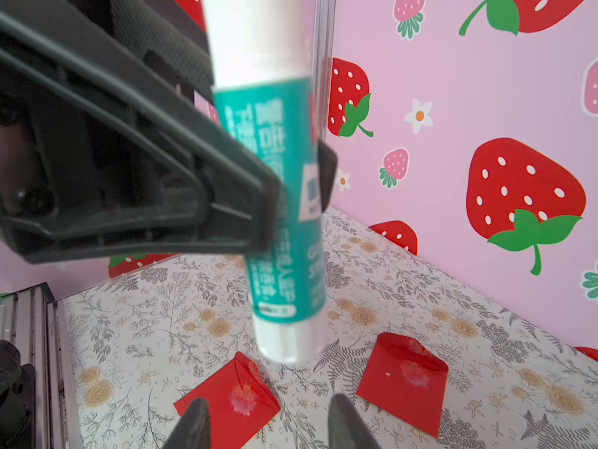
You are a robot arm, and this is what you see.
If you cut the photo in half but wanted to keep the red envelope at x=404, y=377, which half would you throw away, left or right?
left

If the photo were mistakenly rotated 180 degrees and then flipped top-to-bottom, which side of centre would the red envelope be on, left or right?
left

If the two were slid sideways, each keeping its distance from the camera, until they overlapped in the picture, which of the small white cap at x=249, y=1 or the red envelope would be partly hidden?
the red envelope

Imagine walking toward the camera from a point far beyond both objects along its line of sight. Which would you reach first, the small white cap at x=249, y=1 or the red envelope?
the red envelope

